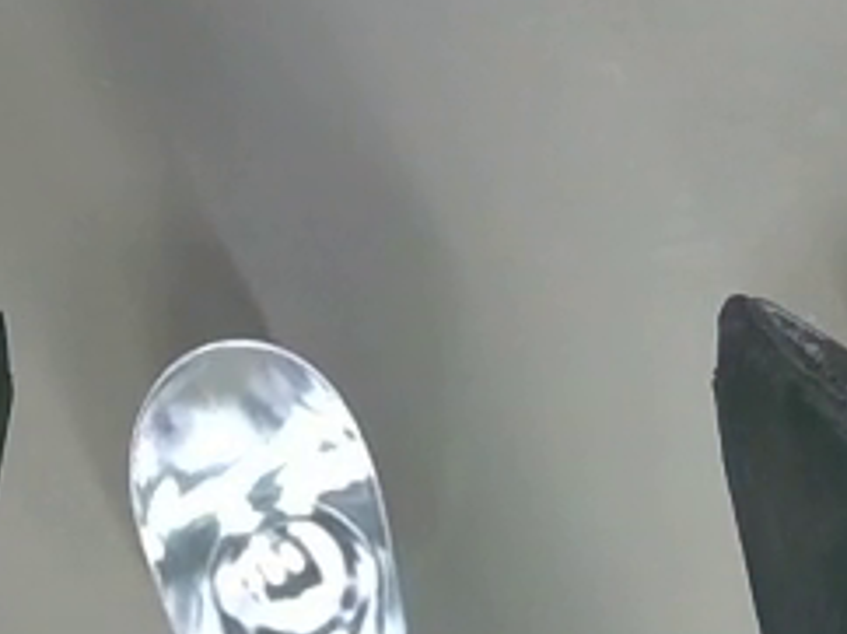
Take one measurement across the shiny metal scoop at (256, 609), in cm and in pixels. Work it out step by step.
True size ≈ 5.5 cm
Opposite edges: (178, 632), (393, 570)
Size in pixels = √((393 - 178)² + (632 - 570)²) = 224 px
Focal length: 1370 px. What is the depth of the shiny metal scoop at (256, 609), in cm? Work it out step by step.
Distance = focal length · true size / size in pixels = 1370 · 5.5 / 224 = 33.6 cm
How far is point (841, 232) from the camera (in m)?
0.33
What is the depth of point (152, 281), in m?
0.36
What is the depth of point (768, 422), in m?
0.13
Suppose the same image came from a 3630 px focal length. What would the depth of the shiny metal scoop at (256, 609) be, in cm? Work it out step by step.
Distance = focal length · true size / size in pixels = 3630 · 5.5 / 224 = 89.1 cm
